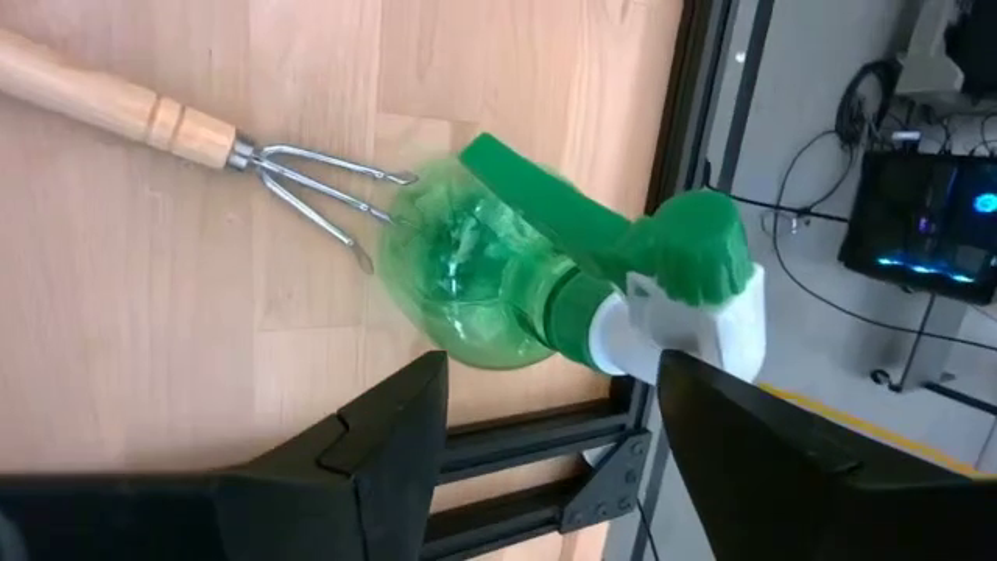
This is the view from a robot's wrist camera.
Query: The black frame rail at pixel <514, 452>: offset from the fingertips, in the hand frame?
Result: Left 0.003 m, down 0.133 m and forward 0.136 m
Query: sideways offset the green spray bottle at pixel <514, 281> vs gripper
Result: Left 0.006 m
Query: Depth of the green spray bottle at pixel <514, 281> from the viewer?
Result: 0.177 m
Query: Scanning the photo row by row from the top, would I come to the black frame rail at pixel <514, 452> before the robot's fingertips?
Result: No
